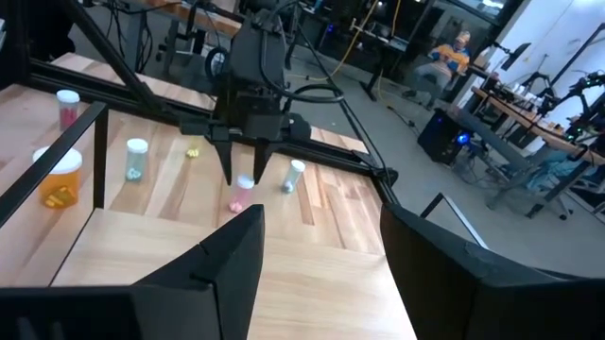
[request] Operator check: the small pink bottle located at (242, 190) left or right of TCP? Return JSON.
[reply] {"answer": "left"}
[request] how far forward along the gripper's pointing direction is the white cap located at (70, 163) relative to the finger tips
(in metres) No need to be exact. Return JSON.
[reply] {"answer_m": 0.24}
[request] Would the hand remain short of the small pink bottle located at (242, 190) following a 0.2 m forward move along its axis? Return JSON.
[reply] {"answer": true}
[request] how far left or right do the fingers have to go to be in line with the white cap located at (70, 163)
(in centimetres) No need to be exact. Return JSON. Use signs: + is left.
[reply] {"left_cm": 28}
